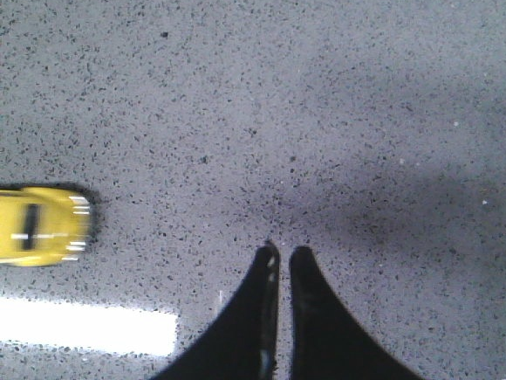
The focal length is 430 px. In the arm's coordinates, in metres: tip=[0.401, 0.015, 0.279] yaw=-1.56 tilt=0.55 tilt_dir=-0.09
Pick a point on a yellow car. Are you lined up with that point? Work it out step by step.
Yellow car: at (45, 222)
Where the gripper would land: (268, 258)
Gap right in the picture ≈ -0.129 m
Gap up in the picture ≈ 0.025 m
Picture right, in the arm's axes = (cos(yaw), sin(yaw)) = (cos(-1.56), sin(-1.56)) = (0.011, -1.000)
Picture up, in the arm's axes = (-sin(yaw), cos(yaw)) = (1.000, 0.011)
Move = gap right * picture right + gap up * picture up = -0.129 * (0.011, -1.000) + 0.025 * (1.000, 0.011) = (0.024, 0.129) m
Target = tip + move = (0.401, 0.015) + (0.024, 0.129) = (0.425, 0.144) m
Length of the move = sqrt(0.024^2 + 0.129^2) = 0.131 m
Lined up (within 0.02 m)? 0.131 >= 0.02, so no
